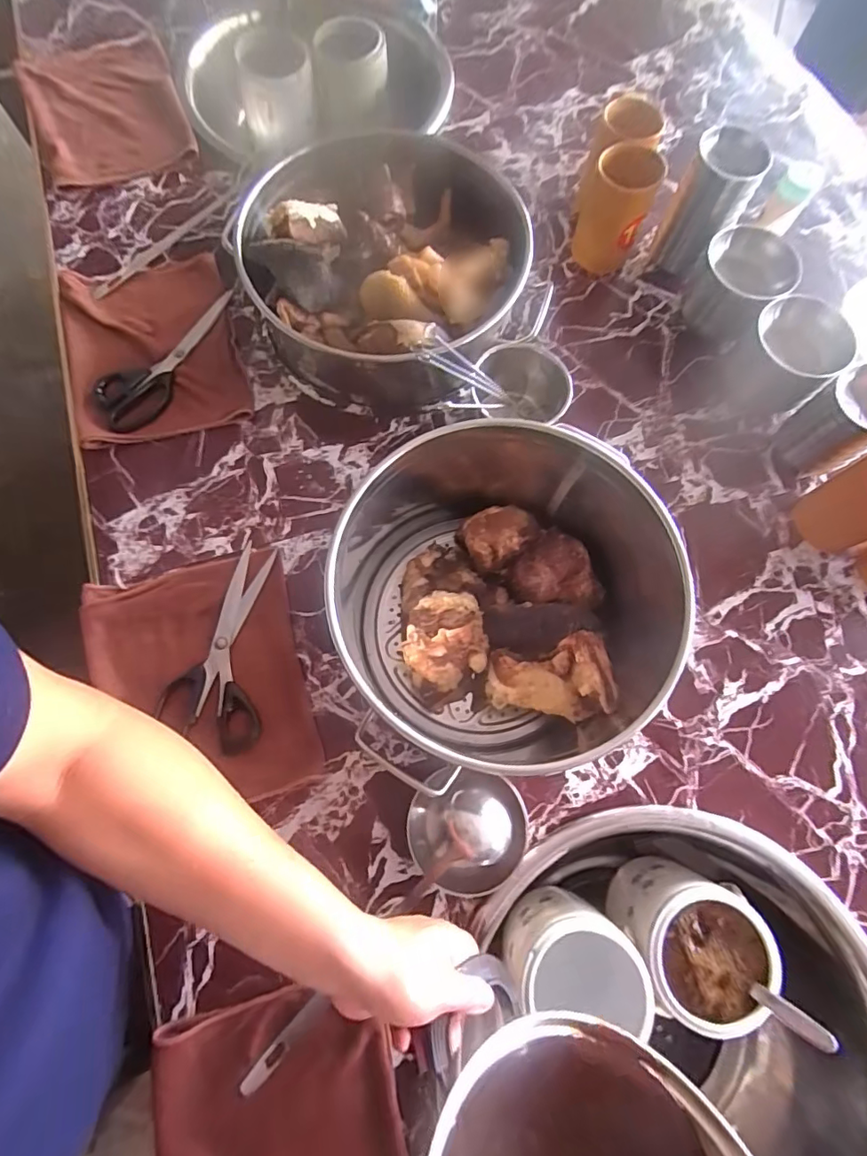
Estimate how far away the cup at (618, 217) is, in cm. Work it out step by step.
Edges: (640, 143), (587, 273)
True span ≈ 19.5 cm
Span in the image = sqrt((640 - 587)^2 + (273 - 143)^2) = 140 px
Focal length ≈ 510 px
Depth = focal length * true span / span in the image = 510 * 19.5 / 140 = 71.0 cm
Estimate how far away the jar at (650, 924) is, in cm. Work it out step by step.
Edges: (646, 856), (747, 1035)
True span ≈ 22.2 cm
Span in the image = sqrt((747 - 646)^2 + (1035 - 856)^2) = 206 px
Depth = focal length * true span / span in the image = 510 * 22.2 / 206 = 55.0 cm
